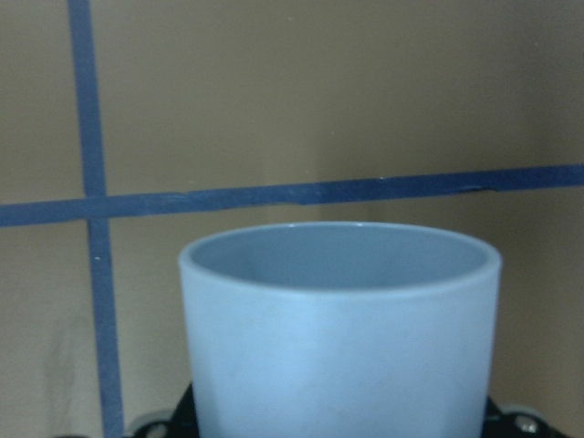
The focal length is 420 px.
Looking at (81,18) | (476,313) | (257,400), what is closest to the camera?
(257,400)

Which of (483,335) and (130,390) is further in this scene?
(130,390)

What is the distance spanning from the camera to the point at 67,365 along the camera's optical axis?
0.636 ft

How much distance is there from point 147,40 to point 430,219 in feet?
0.497

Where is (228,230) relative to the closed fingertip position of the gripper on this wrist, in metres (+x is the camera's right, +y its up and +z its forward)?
(-0.041, 0.052, 0.032)

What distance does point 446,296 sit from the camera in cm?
12.6

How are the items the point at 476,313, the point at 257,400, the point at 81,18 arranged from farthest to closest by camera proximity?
the point at 81,18
the point at 476,313
the point at 257,400

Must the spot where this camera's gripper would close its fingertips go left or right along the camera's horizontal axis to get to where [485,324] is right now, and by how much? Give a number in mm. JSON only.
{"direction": "right", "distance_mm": 51}

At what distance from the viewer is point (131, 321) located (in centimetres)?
19.4

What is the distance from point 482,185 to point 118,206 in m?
0.166

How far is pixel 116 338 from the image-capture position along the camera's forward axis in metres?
0.194

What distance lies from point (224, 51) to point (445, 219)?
126mm

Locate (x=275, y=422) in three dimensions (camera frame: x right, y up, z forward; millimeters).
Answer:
(-4, -46, 95)

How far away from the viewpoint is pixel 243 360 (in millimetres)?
98

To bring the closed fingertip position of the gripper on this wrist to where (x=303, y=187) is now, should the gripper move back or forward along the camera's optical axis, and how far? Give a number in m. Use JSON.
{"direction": "forward", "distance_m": 0.032}

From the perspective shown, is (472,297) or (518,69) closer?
(472,297)

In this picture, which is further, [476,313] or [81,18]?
[81,18]

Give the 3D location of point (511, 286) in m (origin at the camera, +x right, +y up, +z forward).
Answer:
(0.100, -0.031, 0.195)

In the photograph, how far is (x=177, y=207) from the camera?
0.631 ft

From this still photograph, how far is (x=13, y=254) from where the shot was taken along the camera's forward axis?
0.192 meters

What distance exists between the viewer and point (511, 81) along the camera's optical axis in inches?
7.60

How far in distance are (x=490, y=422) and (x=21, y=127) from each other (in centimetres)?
21.3

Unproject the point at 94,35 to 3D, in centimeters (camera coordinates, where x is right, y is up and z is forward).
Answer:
(-9.0, 8.3, 19.1)

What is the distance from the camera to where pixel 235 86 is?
19.2 centimetres

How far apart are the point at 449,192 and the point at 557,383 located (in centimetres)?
10.3

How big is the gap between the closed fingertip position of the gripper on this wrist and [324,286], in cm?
3.3

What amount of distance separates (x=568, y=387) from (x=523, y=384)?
22mm
